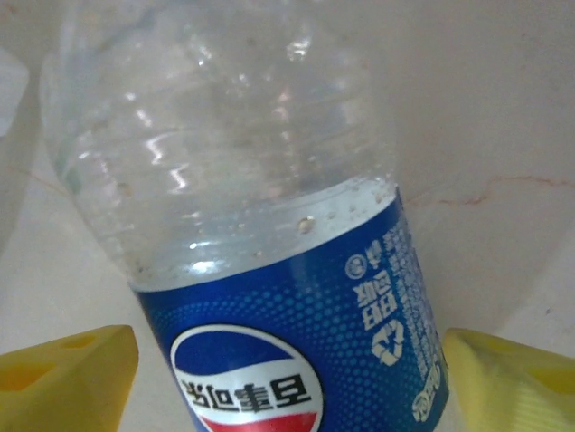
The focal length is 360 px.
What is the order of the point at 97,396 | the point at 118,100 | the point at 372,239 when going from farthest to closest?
the point at 118,100 > the point at 97,396 > the point at 372,239

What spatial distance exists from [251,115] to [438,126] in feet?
0.176

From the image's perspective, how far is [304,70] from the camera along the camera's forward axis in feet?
0.328

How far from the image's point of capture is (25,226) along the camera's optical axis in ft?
0.354

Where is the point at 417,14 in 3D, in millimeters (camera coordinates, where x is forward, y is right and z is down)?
(97, 36, -55)

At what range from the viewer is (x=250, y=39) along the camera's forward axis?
0.098m

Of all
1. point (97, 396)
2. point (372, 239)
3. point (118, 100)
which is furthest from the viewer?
point (118, 100)

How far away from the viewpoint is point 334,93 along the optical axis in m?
0.101

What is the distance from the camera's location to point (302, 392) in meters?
0.054

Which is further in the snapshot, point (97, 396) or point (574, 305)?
point (574, 305)

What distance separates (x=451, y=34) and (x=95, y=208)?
11.4 cm

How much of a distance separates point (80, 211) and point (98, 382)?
54 millimetres

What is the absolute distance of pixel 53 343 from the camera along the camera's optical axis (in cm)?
7.8

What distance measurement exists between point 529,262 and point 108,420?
0.124 meters

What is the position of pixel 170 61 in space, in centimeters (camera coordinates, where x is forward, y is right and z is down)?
(9.8, -3.3, -4.3)

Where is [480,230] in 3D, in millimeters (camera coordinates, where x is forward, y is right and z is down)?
(108, 59, 4)

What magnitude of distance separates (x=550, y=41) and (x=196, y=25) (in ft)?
0.322

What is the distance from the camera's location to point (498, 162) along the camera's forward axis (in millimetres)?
104

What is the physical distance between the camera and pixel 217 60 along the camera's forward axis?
9.9 cm

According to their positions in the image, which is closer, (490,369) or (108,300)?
(490,369)

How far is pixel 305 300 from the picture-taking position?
0.051 m

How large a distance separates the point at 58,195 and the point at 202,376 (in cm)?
8.1
